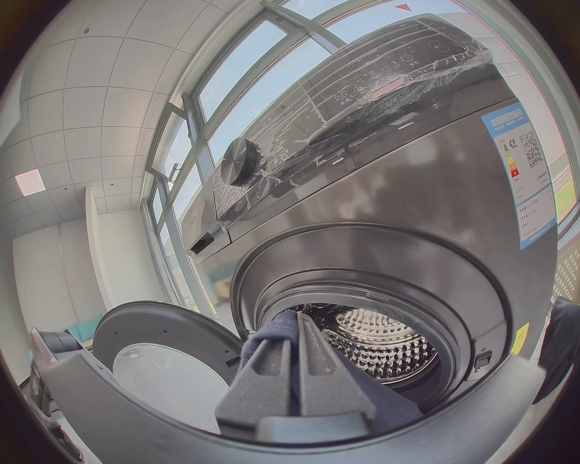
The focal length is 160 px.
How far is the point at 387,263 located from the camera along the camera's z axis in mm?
127

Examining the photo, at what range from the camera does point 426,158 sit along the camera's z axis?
3.36 inches

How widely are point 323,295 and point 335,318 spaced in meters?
0.455

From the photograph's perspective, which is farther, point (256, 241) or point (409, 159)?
point (256, 241)

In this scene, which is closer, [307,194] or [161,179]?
[307,194]

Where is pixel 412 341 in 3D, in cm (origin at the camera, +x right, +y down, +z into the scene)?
(38.0, 33.8, 34.3)

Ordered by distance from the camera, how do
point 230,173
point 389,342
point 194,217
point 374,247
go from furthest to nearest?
point 389,342 > point 194,217 > point 230,173 > point 374,247

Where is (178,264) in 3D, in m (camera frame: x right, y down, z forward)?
(-1.834, 0.544, 2.239)

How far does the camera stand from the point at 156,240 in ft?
8.882

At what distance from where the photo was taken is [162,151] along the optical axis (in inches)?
75.03

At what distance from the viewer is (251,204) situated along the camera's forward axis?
0.183 m

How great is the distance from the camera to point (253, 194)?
6.89 inches

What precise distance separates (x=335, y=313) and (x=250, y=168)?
55.6 cm

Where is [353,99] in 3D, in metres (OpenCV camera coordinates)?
(0.051, -0.106, 0.097)

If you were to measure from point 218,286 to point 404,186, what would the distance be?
33.4cm

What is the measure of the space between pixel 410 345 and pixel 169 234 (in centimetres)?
303.2

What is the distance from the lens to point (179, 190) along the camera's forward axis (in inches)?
79.14

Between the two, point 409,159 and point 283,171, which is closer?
point 409,159

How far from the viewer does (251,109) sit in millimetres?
1129

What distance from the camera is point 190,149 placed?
1.584m

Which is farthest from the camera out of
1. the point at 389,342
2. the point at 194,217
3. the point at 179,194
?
the point at 179,194

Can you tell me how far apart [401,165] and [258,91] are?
60.75 inches

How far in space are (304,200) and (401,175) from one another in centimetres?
8.6
